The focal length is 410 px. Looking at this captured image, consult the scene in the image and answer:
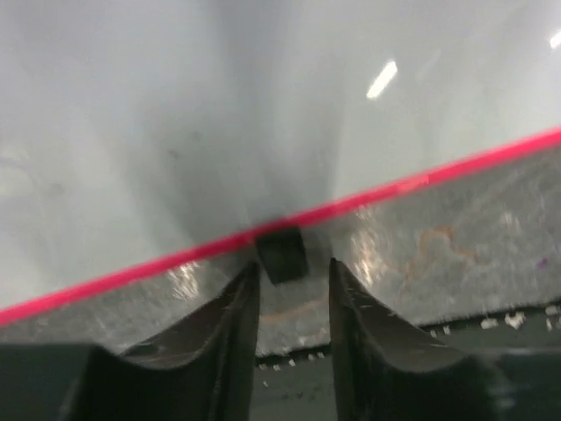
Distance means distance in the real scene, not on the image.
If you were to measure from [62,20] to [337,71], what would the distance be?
0.085m

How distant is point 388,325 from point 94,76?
11.4 cm

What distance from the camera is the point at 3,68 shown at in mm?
128

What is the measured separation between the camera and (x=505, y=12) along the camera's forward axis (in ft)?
0.435

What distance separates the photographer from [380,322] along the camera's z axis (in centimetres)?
8.5

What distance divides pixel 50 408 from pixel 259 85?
0.117 meters

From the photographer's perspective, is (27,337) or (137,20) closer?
(137,20)

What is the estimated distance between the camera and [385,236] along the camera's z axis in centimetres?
15.1

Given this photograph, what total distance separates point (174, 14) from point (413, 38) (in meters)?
0.076

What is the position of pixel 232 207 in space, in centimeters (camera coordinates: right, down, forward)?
(-1.7, -0.1, 14.4)

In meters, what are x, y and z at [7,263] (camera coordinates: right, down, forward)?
(-0.095, 0.018, 0.144)

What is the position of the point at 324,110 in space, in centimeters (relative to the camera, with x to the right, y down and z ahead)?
(1.5, -3.4, 13.7)

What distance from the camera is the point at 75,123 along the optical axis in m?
0.133

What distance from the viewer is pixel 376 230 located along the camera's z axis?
0.493ft

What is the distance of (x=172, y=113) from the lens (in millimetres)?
135

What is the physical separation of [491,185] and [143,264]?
0.132 metres

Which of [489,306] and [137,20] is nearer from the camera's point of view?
[137,20]

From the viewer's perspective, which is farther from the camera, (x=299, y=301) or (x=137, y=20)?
(x=299, y=301)

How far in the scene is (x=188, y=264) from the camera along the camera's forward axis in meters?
0.149

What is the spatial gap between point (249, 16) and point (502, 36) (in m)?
0.085

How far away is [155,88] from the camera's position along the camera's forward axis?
0.434 feet
